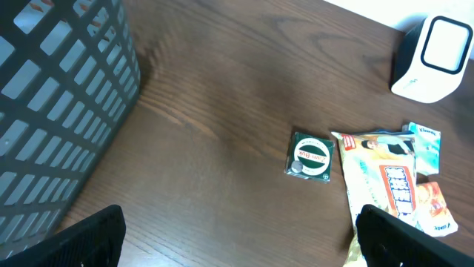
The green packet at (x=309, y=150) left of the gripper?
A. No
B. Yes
A. No
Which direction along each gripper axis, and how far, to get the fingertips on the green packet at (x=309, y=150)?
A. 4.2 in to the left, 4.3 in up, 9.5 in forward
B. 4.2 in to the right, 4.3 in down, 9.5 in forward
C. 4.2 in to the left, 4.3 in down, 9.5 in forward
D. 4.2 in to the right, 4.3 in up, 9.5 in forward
B. 4.2 in to the right, 4.3 in down, 9.5 in forward
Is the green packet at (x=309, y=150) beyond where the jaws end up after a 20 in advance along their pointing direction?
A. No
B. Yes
A. No
